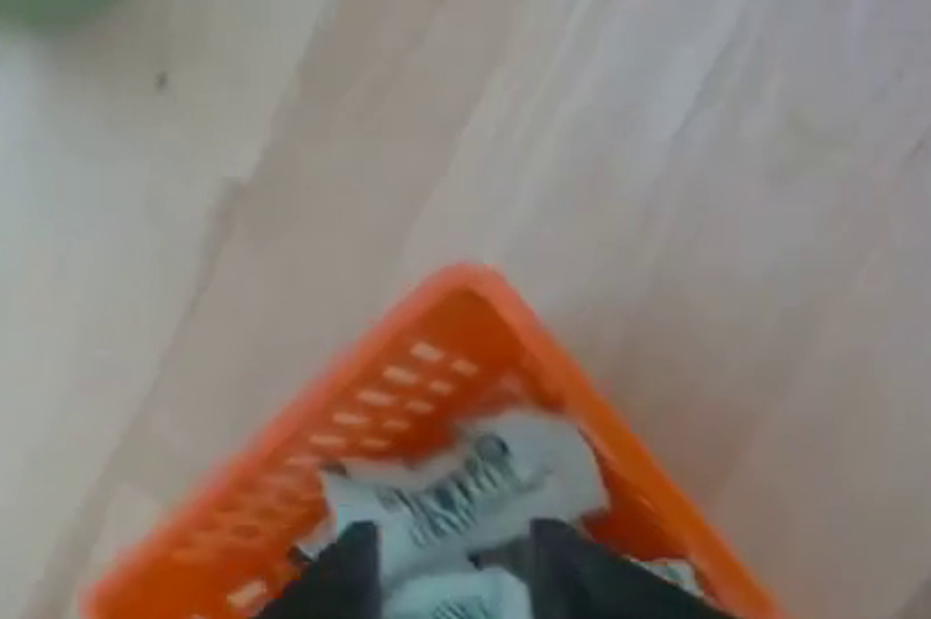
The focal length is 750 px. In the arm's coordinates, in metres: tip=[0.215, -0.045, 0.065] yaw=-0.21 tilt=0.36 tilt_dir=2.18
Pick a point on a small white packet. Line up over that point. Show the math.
Small white packet: pixel (452, 505)
Spot straight below the gripper: (478, 498)
Offset right in the image ≈ -0.005 m
Offset up in the image ≈ -0.002 m
Image right, in the arm's axes = (cos(yaw), sin(yaw)) = (cos(-0.21), sin(-0.21)) = (0.978, -0.208)
Image up, in the arm's axes = (-sin(yaw), cos(yaw)) = (0.208, 0.978)
Move = offset right · image right + offset up · image up = -0.005 · (0.978, -0.208) + (-0.002) · (0.208, 0.978) = (-0.005, -0.001) m
New position = tip + move = (0.215, -0.045) + (-0.005, -0.001) = (0.210, -0.046) m
Distance to move = √((-0.005)² + (-0.001)²) = 0.005 m
Lined up before moving (within 0.02 m)? 0.005 < 0.02, so yes
